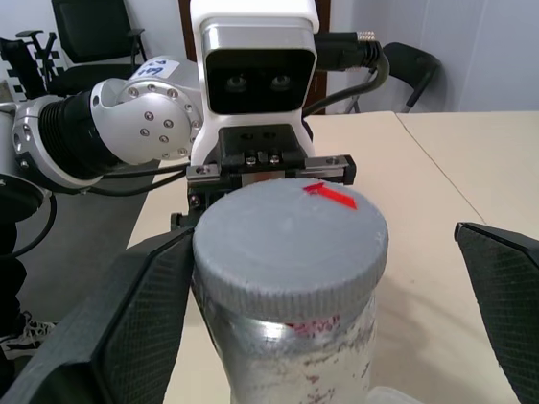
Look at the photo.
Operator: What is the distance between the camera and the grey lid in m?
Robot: 0.084
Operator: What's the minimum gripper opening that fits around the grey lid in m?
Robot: 0.045
